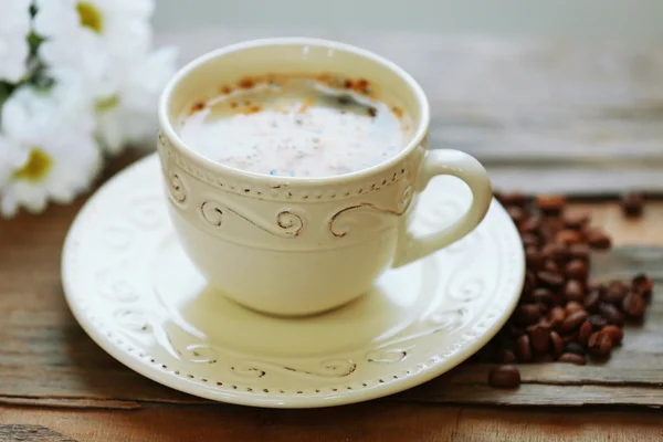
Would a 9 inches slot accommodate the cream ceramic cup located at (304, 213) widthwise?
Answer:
Yep
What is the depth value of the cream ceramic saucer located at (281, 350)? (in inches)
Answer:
I'd estimate 18.0 inches.
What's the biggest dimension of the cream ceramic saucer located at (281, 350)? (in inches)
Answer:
Roughly 5.9 inches.
